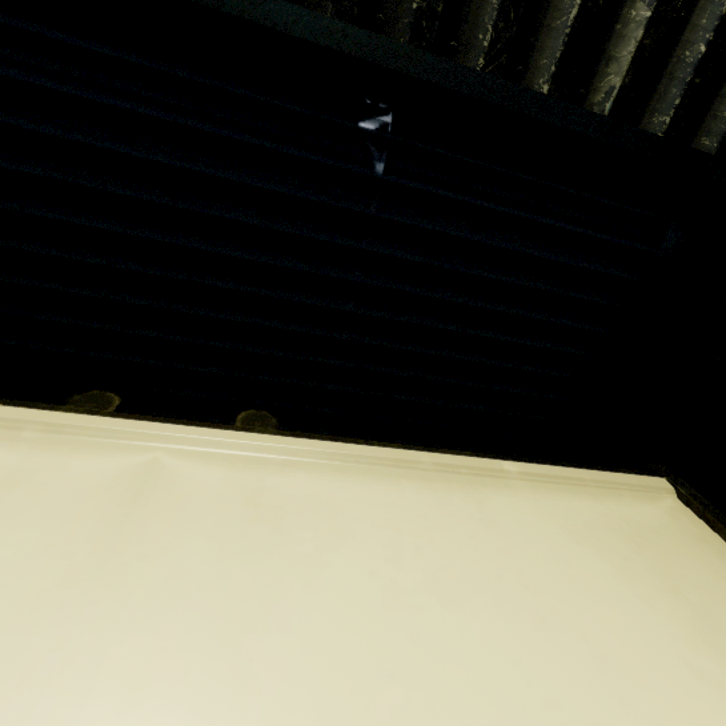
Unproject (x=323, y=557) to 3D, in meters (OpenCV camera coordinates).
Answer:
(-0.06, 0.32, 0.70)

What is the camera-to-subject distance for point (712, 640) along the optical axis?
2.31 ft

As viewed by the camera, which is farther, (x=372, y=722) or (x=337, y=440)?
(x=337, y=440)

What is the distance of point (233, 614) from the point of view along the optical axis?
0.59 meters

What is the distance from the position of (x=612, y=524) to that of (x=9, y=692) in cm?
106

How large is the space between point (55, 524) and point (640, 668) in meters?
0.92

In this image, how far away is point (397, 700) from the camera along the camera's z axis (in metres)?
0.53

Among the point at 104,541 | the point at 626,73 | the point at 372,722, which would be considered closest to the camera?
the point at 372,722

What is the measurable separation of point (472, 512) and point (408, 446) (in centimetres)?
22

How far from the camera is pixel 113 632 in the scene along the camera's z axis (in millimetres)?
542

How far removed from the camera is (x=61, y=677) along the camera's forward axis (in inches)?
19.2

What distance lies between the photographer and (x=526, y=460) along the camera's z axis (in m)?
1.10

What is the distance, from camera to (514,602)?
2.28 feet

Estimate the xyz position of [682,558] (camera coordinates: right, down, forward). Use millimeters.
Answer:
(702, 428, 886)

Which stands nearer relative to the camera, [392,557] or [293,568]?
[293,568]

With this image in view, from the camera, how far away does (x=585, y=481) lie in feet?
3.50

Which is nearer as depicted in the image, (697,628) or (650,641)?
(650,641)

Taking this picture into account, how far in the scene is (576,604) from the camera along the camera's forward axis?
2.36 feet

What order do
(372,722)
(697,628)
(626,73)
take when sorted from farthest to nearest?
(626,73) → (697,628) → (372,722)

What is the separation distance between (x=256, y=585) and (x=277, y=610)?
5cm

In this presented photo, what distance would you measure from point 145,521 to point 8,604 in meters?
0.18

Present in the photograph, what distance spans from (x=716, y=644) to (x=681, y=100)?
3.82 ft

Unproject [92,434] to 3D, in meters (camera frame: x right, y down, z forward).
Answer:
(-0.52, 0.14, 0.85)
